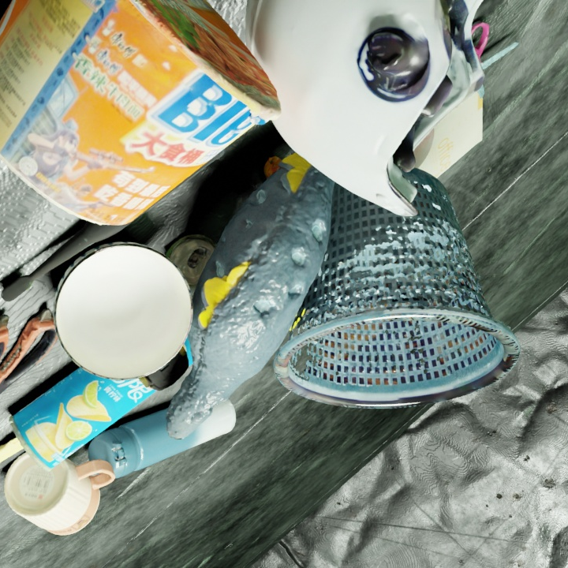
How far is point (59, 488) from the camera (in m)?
0.810
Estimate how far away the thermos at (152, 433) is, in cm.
97.2
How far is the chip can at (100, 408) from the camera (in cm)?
74.8
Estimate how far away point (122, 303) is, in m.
0.593
